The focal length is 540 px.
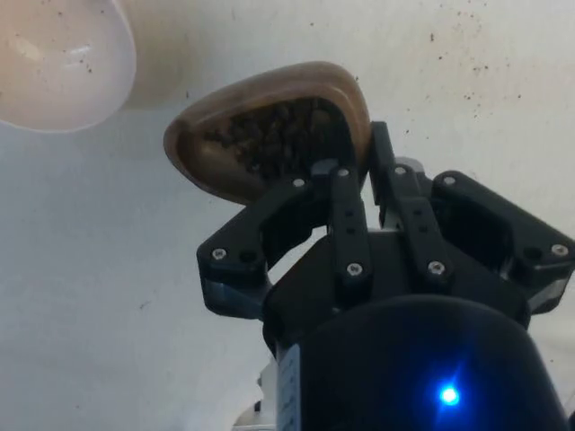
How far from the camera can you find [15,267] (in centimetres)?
51.5

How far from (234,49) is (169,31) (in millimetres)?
45

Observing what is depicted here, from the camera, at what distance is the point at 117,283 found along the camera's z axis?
1.773ft

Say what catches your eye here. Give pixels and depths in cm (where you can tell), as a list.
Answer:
- dark coffee beans (269, 136)
- pale round bowl (57, 56): 37.5 cm

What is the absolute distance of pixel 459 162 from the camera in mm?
470

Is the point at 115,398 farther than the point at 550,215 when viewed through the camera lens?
Yes

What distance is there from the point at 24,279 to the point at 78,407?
0.236m

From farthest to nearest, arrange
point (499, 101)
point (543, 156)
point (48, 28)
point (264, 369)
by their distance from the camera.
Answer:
point (264, 369) > point (543, 156) > point (499, 101) > point (48, 28)

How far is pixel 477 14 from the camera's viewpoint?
38.4 cm

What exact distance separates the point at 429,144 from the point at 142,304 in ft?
1.070

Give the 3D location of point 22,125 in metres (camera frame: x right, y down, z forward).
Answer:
(-0.173, -0.065, 0.358)

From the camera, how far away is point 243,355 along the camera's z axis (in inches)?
25.10

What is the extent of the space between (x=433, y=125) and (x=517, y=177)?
10.2cm

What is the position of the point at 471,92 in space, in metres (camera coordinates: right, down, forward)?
(0.140, -0.103, 0.425)

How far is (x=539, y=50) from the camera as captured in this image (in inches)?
15.96

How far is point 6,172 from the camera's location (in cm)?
44.4

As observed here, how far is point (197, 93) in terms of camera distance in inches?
16.09

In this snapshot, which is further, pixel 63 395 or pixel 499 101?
pixel 63 395
